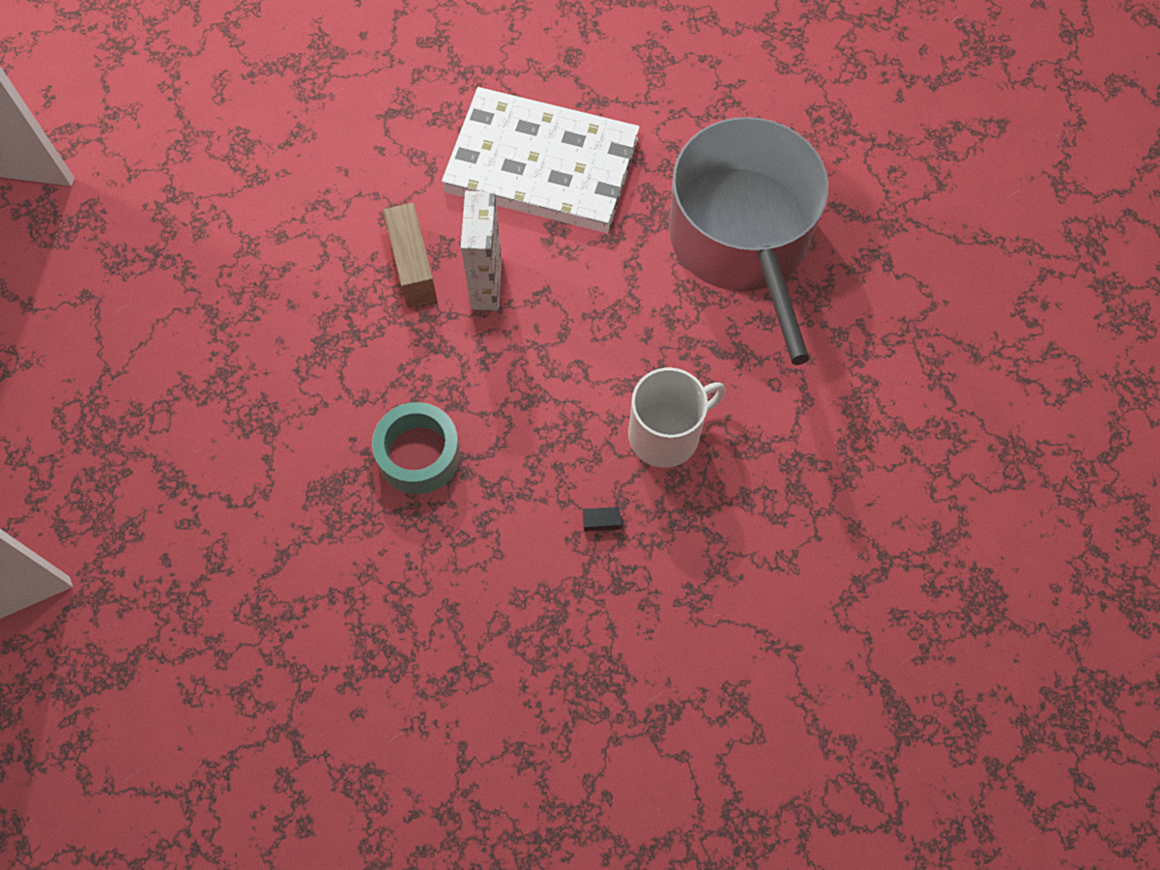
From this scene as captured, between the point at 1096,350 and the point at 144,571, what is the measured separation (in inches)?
49.33

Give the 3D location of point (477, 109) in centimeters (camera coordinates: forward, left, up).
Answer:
(172.9, 14.4, 45.6)

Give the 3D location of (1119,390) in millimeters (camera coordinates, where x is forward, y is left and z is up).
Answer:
(1608, -704, 59)

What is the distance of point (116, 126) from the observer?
1.748 m

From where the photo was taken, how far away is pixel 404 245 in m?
1.609

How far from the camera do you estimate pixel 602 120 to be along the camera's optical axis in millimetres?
1724

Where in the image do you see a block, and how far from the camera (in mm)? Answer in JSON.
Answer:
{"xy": [601, 518], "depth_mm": 1518}

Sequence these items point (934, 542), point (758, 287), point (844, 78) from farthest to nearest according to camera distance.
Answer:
point (844, 78), point (758, 287), point (934, 542)

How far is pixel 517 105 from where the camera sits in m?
1.732

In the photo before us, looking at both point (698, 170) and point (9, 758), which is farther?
point (698, 170)

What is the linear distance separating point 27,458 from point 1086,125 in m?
1.512

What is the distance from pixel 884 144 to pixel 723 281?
0.334 m

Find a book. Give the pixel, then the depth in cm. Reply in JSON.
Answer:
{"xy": [542, 159], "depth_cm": 170.0}

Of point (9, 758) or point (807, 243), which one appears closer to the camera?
point (9, 758)

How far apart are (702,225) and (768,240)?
0.092 m

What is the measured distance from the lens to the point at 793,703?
57.33 inches

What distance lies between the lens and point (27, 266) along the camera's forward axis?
1.665 meters

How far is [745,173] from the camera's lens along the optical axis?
172.2cm

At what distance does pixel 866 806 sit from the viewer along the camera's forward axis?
1414 millimetres
